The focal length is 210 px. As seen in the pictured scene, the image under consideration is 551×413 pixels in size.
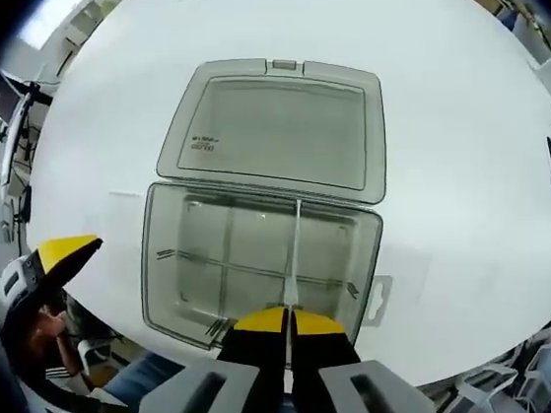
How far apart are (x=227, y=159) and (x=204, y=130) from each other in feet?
0.113

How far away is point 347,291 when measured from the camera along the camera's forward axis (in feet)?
0.504

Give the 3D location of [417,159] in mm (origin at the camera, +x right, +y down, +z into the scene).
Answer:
(133, -47, 159)

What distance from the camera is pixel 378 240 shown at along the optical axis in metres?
0.114

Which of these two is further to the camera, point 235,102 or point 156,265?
point 235,102

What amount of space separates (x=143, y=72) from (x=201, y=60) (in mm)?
100

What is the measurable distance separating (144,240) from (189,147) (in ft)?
0.265

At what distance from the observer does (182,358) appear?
0.551ft

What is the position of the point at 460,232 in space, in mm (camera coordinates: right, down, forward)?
(189, 23, 148)

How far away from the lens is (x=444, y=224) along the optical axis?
15.1 cm

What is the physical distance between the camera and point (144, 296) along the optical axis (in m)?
0.129

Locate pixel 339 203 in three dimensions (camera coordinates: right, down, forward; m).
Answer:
(0.038, -0.002, 0.120)

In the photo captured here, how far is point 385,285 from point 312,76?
175 millimetres

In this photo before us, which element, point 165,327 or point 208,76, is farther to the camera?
point 208,76

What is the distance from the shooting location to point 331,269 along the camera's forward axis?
0.527 feet

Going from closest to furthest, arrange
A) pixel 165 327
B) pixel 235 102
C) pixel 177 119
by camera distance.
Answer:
1. pixel 165 327
2. pixel 177 119
3. pixel 235 102

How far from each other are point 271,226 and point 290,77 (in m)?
0.133

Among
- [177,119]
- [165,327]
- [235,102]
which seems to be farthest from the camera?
[235,102]

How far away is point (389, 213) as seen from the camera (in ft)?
0.522

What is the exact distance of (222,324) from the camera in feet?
0.521

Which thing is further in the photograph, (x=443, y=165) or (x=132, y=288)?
(x=132, y=288)

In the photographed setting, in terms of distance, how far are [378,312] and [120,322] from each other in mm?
288

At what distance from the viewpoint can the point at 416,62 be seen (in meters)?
0.165
